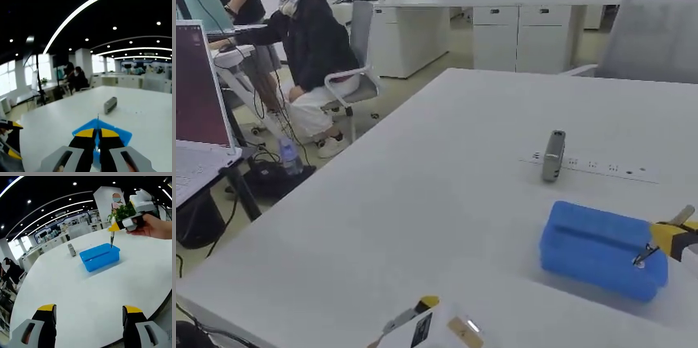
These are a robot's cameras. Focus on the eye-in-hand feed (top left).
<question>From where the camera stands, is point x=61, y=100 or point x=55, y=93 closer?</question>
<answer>point x=61, y=100</answer>
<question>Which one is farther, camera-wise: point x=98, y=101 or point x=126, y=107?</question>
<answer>point x=98, y=101</answer>
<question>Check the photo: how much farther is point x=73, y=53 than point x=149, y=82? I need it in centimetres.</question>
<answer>361</answer>
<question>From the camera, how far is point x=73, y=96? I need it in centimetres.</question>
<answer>85</answer>
